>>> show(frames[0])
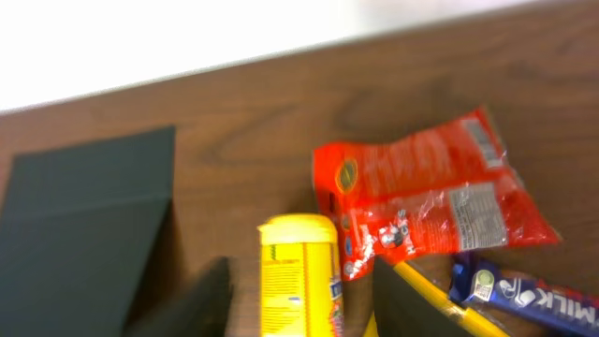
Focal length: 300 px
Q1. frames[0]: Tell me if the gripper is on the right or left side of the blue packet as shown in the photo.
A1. Left

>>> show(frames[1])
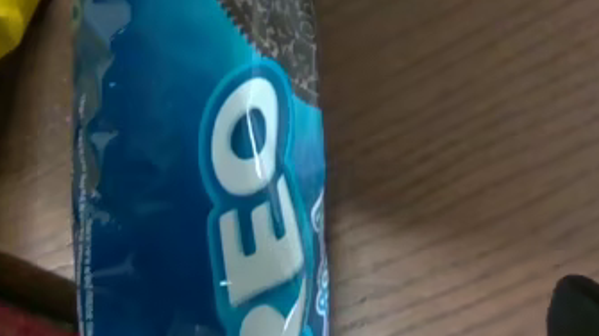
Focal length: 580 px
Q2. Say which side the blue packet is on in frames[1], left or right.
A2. Left

